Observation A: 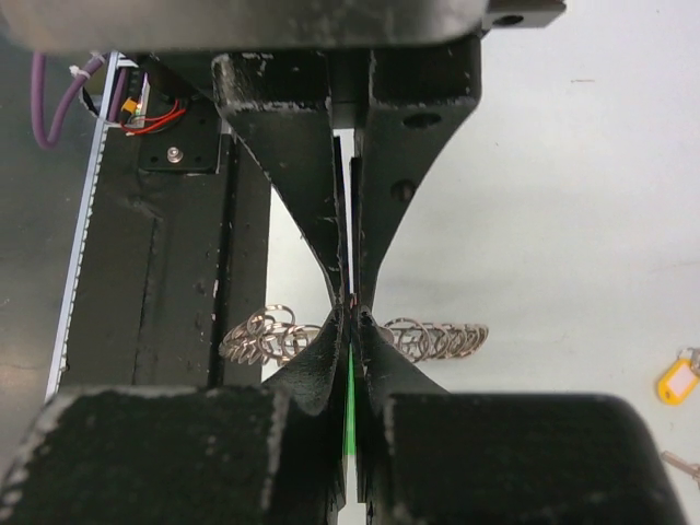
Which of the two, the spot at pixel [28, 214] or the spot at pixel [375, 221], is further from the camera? The spot at pixel [28, 214]
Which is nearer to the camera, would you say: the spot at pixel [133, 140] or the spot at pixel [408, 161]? The spot at pixel [408, 161]
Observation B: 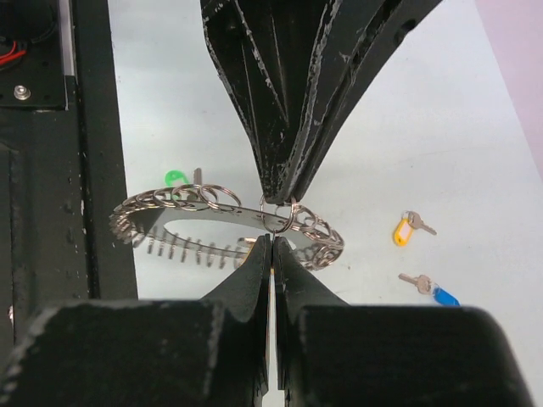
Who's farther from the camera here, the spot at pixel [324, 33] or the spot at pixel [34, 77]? The spot at pixel [34, 77]
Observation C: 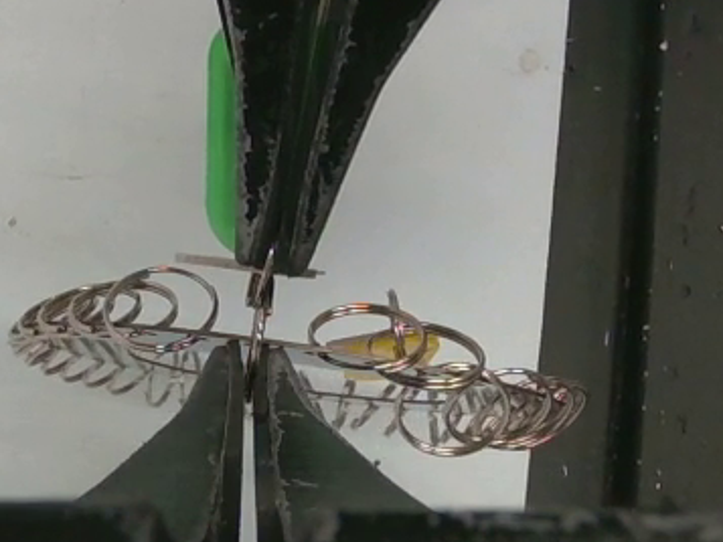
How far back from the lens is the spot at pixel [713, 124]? 14.9 inches
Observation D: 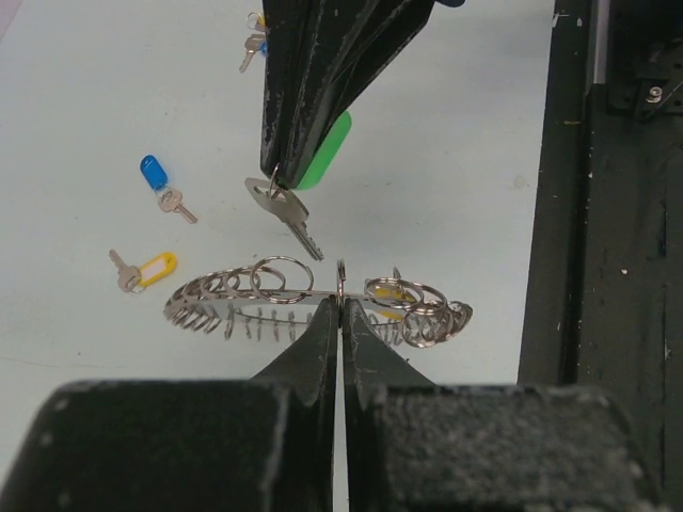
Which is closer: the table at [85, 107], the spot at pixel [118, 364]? The spot at pixel [118, 364]
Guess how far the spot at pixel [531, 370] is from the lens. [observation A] 14.0 inches
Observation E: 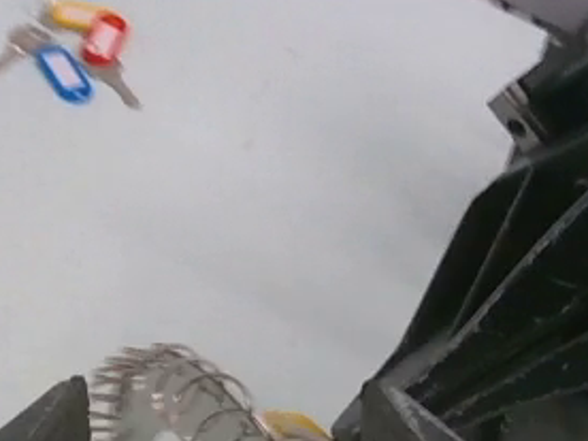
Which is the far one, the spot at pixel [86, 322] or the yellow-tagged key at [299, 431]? The spot at pixel [86, 322]
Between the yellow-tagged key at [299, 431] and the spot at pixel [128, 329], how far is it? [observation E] 9.9 inches
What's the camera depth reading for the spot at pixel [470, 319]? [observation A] 14.4 inches
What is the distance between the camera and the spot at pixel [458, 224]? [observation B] 19.8 inches
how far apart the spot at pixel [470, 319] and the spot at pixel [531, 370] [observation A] 2.5 inches
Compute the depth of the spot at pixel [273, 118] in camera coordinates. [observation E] 22.5 inches
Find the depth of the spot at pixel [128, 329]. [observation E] 17.3 inches
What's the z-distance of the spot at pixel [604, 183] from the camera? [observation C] 14.9 inches
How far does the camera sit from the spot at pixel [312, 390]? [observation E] 17.7 inches
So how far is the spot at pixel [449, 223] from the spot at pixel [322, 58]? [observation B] 18.5 inches
